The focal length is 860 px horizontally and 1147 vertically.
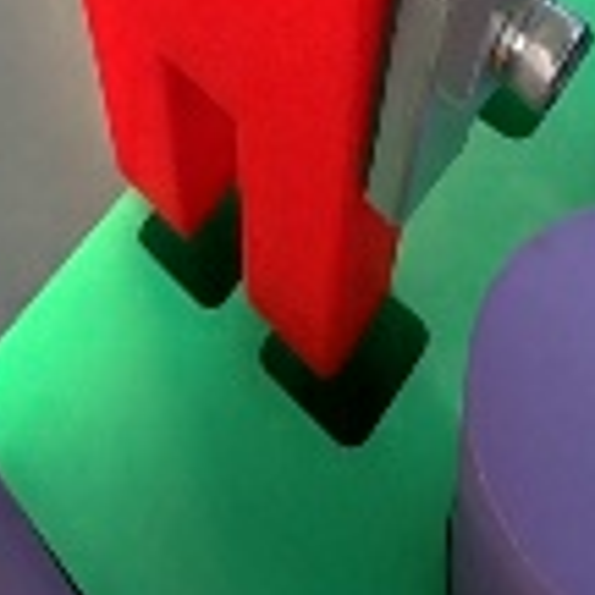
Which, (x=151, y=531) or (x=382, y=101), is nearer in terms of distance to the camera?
(x=382, y=101)

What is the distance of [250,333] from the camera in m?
0.19

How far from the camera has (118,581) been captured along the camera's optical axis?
0.548 feet

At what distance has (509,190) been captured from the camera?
0.20 m

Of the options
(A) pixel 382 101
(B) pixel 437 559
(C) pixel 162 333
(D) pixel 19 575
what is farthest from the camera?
(C) pixel 162 333

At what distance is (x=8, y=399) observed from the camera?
186 mm

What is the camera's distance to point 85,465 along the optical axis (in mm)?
178

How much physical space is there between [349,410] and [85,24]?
0.18m

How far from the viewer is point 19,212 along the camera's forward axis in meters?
0.27

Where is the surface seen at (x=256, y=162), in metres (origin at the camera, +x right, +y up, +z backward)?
(-0.008, 0.018, -0.153)

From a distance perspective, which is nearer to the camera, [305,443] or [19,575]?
[19,575]

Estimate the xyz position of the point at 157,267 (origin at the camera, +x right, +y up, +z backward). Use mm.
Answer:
(-32, 5, -196)

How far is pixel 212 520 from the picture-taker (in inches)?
6.72

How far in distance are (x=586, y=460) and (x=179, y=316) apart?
0.10 metres

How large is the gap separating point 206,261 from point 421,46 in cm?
9.1

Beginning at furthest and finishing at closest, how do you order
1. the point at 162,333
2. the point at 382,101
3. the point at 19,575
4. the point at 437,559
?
the point at 162,333, the point at 437,559, the point at 382,101, the point at 19,575

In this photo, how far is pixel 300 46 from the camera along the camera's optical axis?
12.3cm

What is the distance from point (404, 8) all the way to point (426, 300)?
0.08 meters

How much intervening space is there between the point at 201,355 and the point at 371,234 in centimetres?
4.6

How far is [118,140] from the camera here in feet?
0.63

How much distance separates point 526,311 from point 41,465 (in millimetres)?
103

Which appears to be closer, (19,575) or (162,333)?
(19,575)

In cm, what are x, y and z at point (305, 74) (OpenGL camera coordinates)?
(0.1, 2.5, -12.6)
